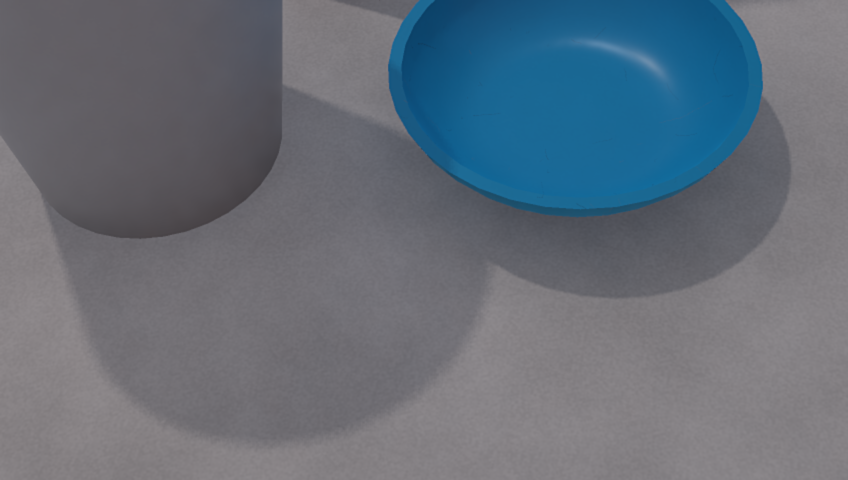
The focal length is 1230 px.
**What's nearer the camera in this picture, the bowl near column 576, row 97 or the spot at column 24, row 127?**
the spot at column 24, row 127

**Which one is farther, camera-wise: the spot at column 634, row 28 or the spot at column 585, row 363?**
the spot at column 634, row 28

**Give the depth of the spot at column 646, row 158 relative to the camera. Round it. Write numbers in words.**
twenty-eight centimetres

